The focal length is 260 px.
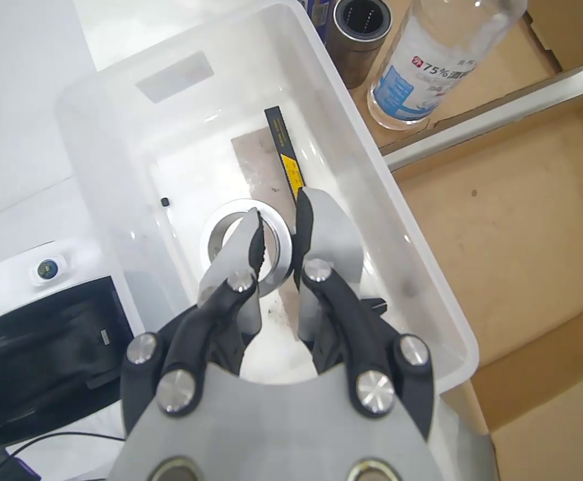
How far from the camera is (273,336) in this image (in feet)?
0.86

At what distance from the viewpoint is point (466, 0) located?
0.13 m

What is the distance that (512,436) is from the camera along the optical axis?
7.89 inches

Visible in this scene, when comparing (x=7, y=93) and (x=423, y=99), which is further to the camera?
(x=7, y=93)

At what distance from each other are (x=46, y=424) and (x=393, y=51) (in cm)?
98.5

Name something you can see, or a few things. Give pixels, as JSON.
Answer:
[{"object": "silver metal ring", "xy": [280, 242]}, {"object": "clear plastic bin", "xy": [112, 100]}]

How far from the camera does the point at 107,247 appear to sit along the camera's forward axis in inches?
6.60

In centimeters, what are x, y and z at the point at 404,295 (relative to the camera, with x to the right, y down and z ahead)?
(9.5, 4.6, 22.6)

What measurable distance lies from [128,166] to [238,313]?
24.3cm

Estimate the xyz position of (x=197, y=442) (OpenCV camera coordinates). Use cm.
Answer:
(-1.9, 4.0, 5.3)

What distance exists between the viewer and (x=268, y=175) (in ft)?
0.86

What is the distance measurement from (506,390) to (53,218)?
112.2cm

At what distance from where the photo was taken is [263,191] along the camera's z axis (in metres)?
0.26

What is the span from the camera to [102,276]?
64.7 cm

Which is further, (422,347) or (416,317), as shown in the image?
(416,317)

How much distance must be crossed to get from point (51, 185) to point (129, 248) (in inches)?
35.82

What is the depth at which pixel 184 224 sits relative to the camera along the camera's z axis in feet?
0.86
